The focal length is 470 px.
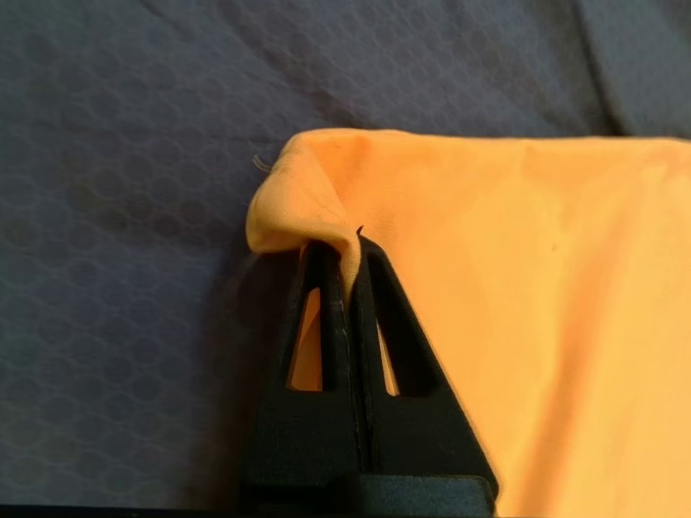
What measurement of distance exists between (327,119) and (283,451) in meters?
0.094

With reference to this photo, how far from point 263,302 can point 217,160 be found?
3.9cm

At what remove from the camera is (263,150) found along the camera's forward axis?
124 mm

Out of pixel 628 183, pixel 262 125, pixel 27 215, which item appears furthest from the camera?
pixel 628 183

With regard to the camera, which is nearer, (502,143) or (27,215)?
(27,215)

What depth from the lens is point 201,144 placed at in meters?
0.116

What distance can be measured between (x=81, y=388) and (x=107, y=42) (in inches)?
3.19

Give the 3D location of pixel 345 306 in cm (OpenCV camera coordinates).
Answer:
(0.0, 1.0, 10.2)

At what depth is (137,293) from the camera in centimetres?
10.8

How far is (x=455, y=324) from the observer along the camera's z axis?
15.5cm

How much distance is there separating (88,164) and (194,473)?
3.19 inches

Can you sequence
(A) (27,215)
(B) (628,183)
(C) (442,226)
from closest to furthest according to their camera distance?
1. (A) (27,215)
2. (C) (442,226)
3. (B) (628,183)

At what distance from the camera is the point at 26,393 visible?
0.096 meters

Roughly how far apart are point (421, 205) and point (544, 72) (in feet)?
0.268

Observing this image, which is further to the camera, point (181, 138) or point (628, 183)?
point (628, 183)

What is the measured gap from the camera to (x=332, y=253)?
114mm

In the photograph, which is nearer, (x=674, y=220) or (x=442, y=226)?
(x=442, y=226)

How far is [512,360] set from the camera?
0.550ft

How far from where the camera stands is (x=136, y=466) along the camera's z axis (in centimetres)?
10.8

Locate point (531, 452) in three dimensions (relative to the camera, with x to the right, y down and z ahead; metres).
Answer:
(0.067, 0.070, 0.174)

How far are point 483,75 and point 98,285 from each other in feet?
0.458

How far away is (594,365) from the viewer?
7.23 inches

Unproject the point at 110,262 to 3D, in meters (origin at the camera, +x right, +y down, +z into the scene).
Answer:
(-0.055, 0.001, 0.105)
